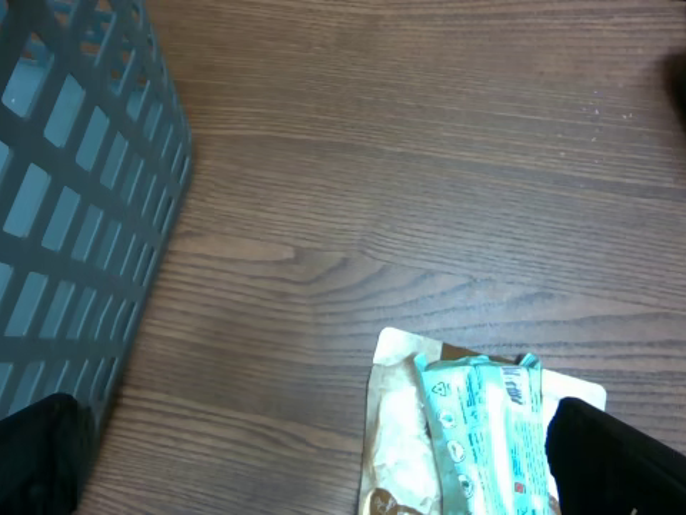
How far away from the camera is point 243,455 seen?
1.038 feet

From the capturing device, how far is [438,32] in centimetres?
39.0

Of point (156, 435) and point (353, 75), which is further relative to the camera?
point (353, 75)

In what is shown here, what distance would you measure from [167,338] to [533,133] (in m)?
0.32

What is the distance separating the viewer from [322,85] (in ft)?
1.25

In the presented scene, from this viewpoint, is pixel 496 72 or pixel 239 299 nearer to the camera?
pixel 239 299

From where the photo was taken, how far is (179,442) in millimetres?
318

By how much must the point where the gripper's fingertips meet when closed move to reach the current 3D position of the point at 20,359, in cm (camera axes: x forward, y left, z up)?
(8.6, 12.5, -0.8)

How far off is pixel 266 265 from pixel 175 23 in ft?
0.77

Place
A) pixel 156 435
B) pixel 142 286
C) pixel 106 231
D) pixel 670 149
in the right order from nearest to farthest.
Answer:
1. pixel 106 231
2. pixel 142 286
3. pixel 156 435
4. pixel 670 149

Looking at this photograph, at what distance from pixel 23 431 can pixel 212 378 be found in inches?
10.39

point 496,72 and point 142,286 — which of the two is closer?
point 142,286

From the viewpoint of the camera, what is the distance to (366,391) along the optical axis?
326 millimetres

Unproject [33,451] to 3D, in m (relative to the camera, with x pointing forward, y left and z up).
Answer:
(0.075, 0.053, -0.033)

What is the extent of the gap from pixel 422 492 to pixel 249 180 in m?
0.25

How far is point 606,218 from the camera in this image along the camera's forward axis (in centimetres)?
35.4

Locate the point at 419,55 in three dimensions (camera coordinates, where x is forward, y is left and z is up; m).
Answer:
(0.386, -0.062, 0.166)

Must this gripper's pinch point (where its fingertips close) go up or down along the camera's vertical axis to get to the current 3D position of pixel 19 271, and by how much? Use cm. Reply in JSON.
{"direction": "up", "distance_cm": 2.9}

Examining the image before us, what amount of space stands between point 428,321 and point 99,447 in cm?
25.1

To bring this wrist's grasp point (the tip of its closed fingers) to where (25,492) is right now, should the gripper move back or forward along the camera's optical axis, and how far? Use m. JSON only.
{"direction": "back", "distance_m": 0.020}

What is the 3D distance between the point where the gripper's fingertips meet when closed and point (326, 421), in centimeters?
24.0

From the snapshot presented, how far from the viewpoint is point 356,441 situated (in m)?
0.32

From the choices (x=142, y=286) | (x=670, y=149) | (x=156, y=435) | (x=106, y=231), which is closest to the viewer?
(x=106, y=231)

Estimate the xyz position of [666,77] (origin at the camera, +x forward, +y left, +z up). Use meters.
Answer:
(0.379, -0.251, 0.140)

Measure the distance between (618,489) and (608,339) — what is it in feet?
0.96

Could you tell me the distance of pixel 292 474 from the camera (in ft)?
1.03

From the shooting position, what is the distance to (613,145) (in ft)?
1.20
